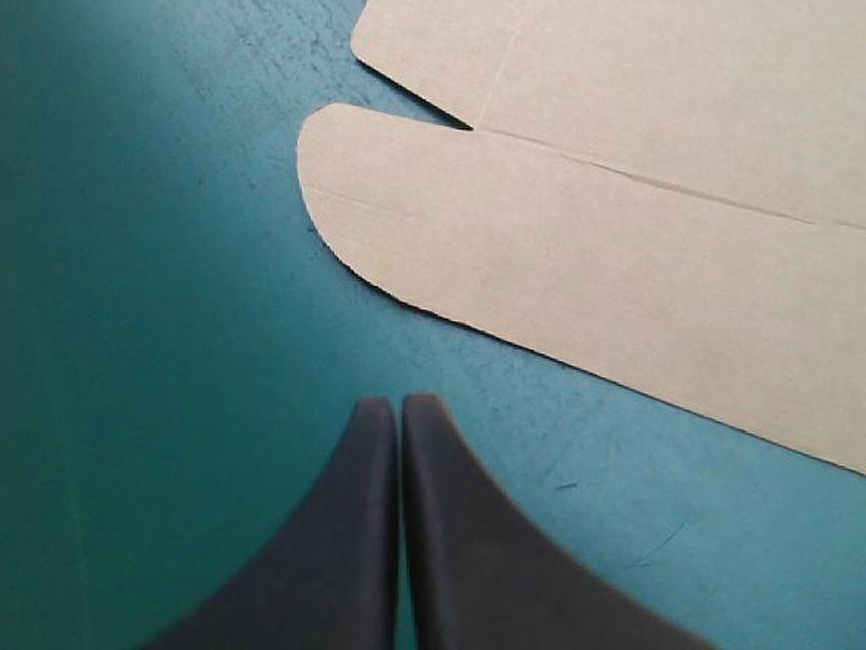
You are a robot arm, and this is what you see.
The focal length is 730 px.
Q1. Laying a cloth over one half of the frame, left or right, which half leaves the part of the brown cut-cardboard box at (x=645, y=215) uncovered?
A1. left

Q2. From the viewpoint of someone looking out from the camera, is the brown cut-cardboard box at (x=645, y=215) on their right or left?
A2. right

